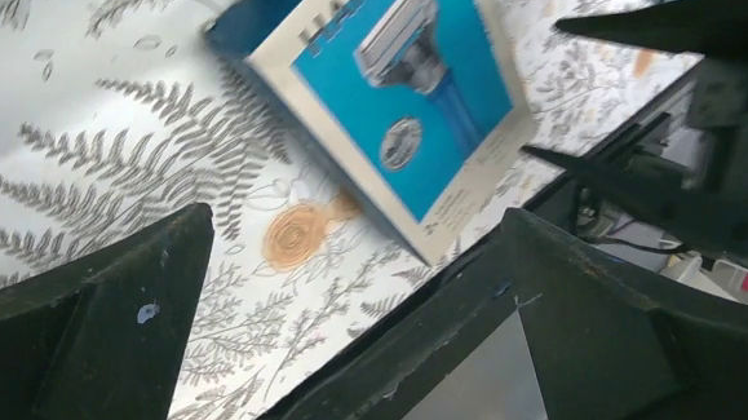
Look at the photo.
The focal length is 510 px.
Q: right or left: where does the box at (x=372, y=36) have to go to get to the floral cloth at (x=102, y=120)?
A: left
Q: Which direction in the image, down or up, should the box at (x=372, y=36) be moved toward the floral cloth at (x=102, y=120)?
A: down
